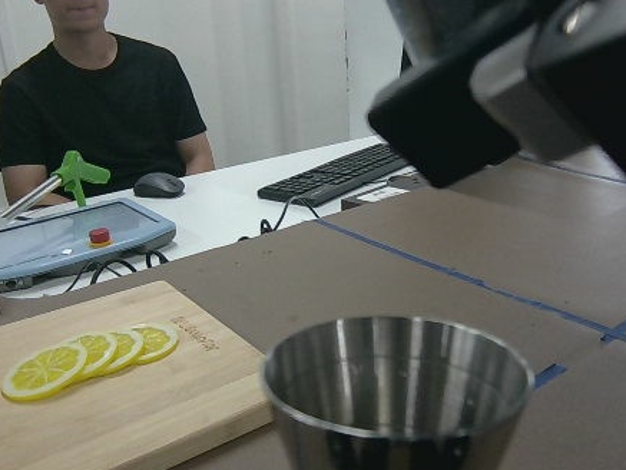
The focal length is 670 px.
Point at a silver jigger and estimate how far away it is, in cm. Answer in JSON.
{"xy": [397, 410], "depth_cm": 18.0}
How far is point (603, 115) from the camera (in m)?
0.08
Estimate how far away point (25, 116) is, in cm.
154.5
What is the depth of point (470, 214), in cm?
82.2
